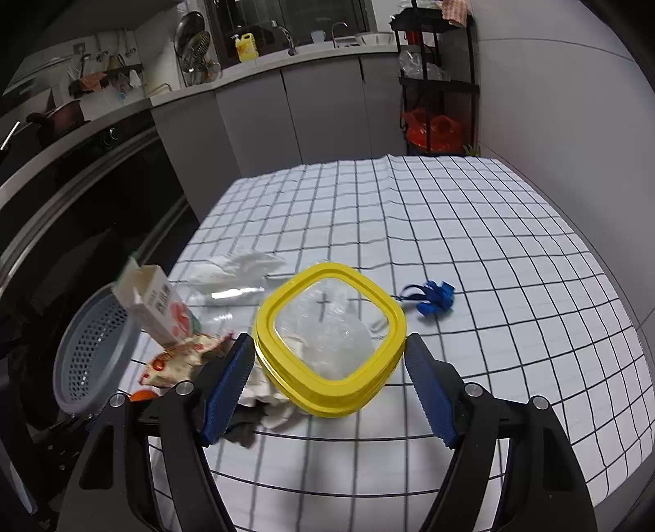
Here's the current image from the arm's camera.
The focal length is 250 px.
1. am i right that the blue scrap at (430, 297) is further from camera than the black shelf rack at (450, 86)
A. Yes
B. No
B
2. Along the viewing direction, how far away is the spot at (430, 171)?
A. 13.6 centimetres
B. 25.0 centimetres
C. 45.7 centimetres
C
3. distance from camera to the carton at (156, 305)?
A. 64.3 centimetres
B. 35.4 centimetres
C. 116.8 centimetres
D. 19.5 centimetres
D
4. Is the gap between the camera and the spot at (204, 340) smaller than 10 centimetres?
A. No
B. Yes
A
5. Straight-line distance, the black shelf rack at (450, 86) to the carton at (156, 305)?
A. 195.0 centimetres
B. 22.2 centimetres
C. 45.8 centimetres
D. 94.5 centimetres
D
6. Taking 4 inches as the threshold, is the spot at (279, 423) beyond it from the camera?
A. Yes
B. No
A
